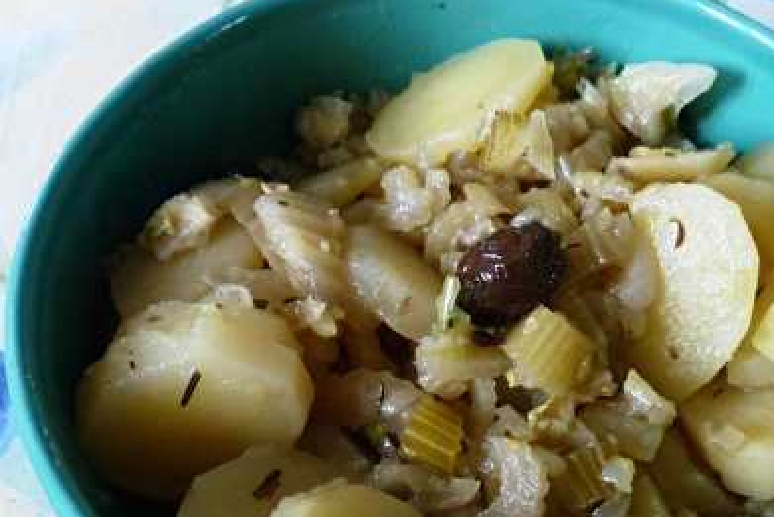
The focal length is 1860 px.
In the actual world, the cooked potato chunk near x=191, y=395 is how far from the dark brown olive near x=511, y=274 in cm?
6.2

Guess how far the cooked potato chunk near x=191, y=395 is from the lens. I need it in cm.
33.3

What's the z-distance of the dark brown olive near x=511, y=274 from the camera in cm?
34.0

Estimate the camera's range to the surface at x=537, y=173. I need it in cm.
37.3

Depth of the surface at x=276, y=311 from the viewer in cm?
35.0

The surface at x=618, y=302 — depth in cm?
35.9

